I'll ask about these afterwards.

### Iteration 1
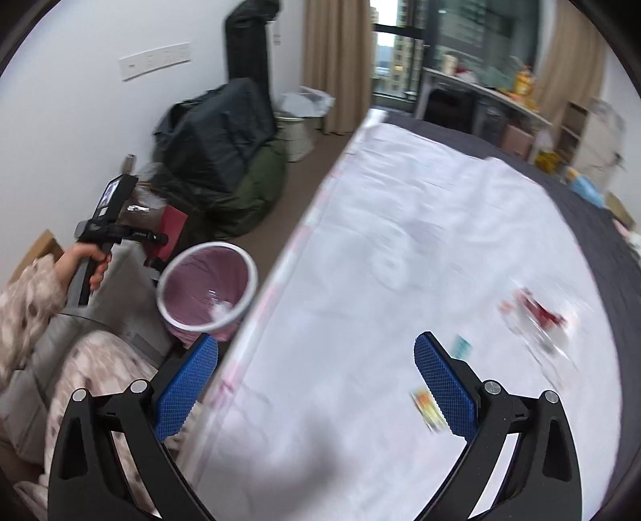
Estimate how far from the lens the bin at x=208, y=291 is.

72.0 centimetres

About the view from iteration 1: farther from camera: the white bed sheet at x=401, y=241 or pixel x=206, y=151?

pixel x=206, y=151


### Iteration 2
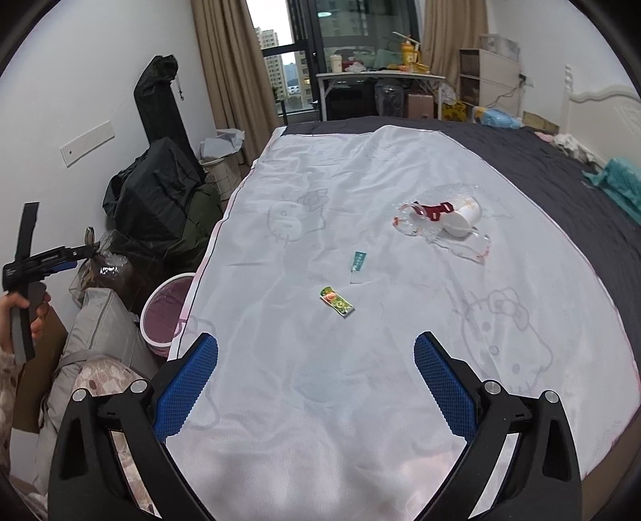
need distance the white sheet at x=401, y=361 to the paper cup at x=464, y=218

25.6 centimetres


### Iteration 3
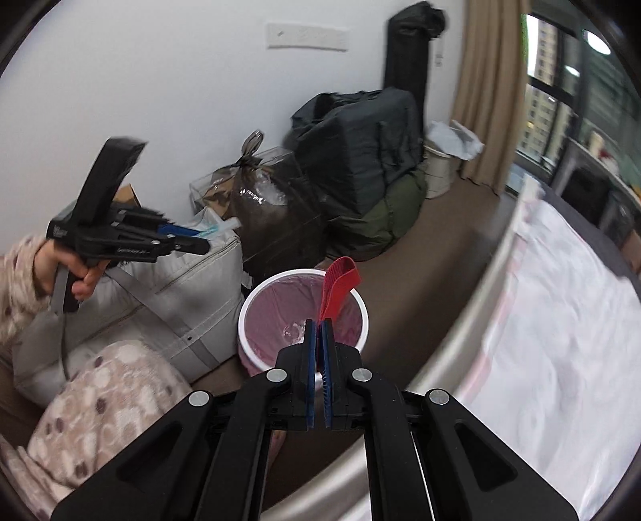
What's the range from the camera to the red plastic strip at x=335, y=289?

14.7 centimetres

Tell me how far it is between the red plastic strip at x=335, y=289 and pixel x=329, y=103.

70.5 centimetres


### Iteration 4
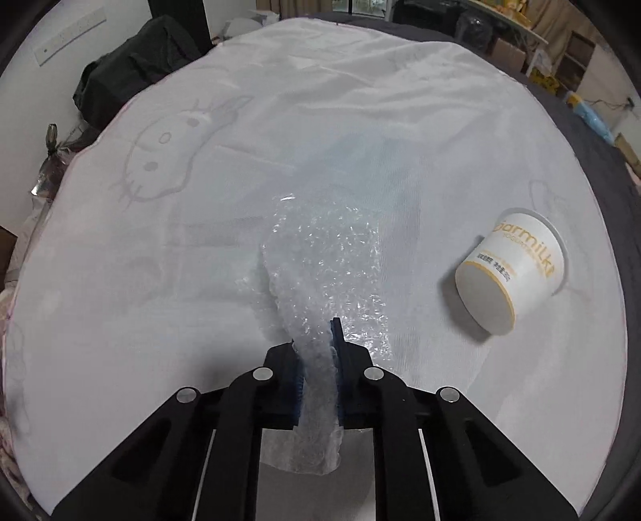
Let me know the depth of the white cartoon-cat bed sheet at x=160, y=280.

15.1 centimetres

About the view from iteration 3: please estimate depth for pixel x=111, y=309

35.2 centimetres

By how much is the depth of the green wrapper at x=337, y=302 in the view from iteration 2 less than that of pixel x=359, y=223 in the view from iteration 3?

49.2 centimetres

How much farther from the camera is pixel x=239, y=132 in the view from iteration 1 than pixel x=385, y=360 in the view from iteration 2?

54.4 centimetres

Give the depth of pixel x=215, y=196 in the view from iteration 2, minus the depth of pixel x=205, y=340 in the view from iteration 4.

107.8 centimetres

